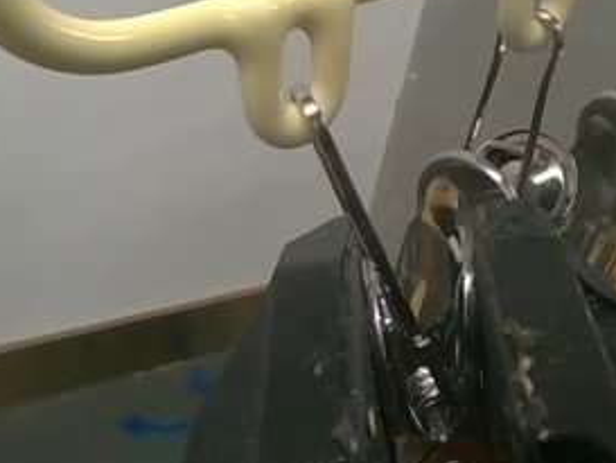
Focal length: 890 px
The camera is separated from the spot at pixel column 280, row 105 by 9.6 cm.
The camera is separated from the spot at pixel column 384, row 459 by 6.8 cm.
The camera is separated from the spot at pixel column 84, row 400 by 109.6 cm.
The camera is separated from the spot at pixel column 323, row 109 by 10.2 cm.
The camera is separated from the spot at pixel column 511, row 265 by 8.0 cm.
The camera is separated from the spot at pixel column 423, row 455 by 9.3 cm.
